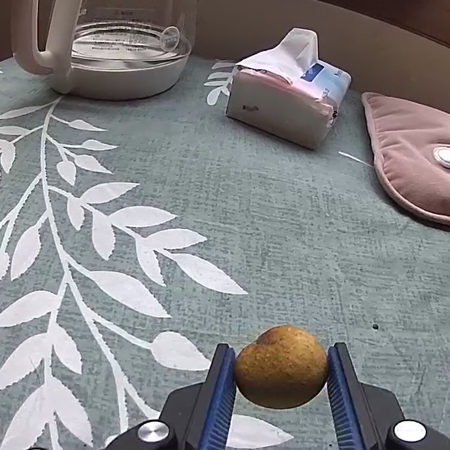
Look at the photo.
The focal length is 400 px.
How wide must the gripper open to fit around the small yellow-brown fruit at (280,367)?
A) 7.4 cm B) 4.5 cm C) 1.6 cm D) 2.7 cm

D

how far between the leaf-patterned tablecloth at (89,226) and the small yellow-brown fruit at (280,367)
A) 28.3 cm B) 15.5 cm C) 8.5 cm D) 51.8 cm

B

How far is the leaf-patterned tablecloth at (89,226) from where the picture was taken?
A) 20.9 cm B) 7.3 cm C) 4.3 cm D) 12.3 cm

A

